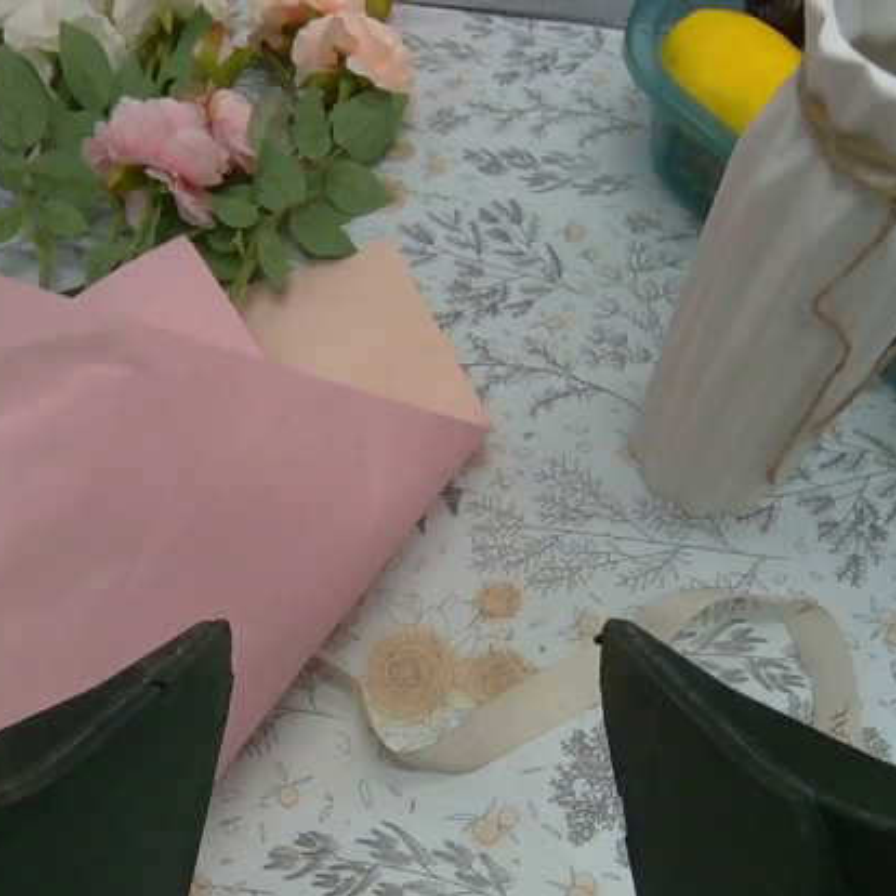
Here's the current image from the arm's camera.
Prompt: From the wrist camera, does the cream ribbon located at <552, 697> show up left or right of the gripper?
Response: right

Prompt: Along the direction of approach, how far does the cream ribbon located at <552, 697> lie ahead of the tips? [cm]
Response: 11.2 centimeters

